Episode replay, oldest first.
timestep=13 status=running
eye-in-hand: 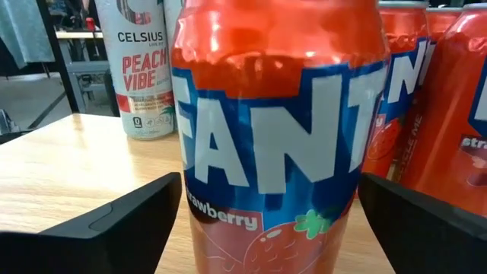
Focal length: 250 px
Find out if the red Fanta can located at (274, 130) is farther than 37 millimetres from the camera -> yes
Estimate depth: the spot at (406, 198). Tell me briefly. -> About 78 millimetres.
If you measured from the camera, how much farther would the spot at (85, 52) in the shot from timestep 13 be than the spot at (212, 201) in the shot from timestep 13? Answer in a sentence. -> It's 3242 millimetres deeper.
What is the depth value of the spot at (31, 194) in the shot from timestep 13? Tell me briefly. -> 163 millimetres.
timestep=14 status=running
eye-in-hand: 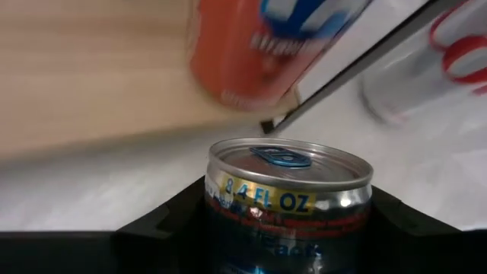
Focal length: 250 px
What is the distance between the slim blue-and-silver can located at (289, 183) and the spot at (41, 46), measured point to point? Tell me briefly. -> About 132 millimetres.
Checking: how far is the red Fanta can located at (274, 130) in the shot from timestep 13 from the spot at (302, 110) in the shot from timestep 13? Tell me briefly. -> Roughly 8 millimetres.
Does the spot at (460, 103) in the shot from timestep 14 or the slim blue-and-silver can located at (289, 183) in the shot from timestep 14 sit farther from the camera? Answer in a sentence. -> The spot at (460, 103) in the shot from timestep 14 sits farther back.
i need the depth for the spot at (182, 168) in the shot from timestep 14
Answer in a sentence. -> It's about 164 millimetres away.
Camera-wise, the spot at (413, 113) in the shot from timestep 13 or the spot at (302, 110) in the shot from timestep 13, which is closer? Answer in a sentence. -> The spot at (302, 110) in the shot from timestep 13 is nearer the lens.
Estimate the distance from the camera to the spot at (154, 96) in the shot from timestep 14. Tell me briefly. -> Depth: 125 millimetres.
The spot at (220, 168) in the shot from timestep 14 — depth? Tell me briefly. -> 68 millimetres.
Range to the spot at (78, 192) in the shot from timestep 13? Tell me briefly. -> Roughly 165 millimetres.
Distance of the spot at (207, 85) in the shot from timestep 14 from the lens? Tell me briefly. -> Roughly 131 millimetres.
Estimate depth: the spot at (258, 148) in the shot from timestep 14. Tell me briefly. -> Somewhere near 97 millimetres.
